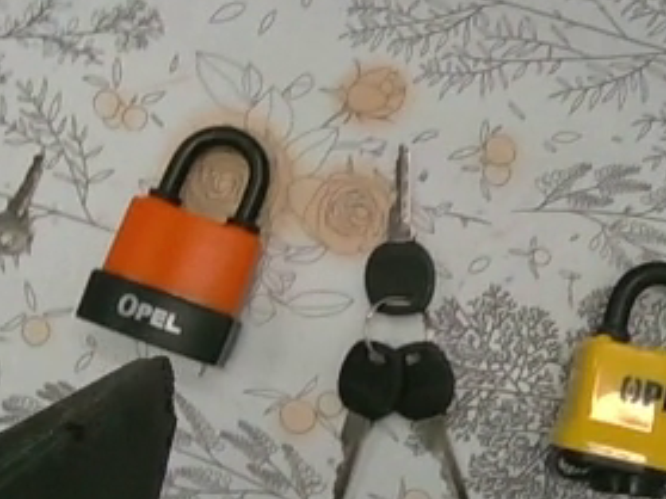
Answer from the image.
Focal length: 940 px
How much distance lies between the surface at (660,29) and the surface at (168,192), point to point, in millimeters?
roughly 166 millimeters
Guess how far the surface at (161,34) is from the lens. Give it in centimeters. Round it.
That's 32 centimeters.
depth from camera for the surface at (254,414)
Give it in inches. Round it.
The camera is 12 inches from the surface at (254,414).
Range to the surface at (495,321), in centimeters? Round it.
Depth: 30 centimeters.
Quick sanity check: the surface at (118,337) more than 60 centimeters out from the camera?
No
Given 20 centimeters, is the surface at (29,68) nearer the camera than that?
No
